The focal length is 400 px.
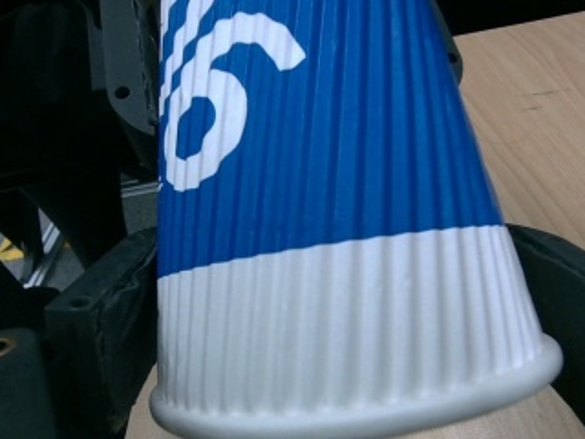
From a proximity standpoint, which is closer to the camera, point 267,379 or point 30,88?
point 267,379

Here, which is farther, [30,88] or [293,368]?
[30,88]

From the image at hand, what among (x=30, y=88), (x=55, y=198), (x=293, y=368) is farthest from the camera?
(x=55, y=198)

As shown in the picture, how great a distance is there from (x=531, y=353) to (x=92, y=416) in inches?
2.72

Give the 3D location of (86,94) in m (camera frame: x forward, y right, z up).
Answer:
(0.298, -0.153, 0.093)

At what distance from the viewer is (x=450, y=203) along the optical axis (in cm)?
5.6

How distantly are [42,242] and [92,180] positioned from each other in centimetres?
96.3

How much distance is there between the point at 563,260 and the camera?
0.067m

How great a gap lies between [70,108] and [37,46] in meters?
0.046

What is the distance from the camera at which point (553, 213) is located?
24.1 centimetres

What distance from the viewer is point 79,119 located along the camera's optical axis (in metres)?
0.318

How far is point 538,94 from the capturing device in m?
0.335

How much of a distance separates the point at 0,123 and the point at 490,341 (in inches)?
15.21

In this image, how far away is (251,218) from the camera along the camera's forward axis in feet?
0.186

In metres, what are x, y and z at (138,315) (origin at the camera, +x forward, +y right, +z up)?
(0.070, -0.027, -0.017)

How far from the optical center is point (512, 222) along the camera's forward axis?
0.243 metres

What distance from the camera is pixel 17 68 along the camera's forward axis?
0.300 meters

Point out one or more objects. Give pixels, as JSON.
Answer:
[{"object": "white band", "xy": [346, 337]}]
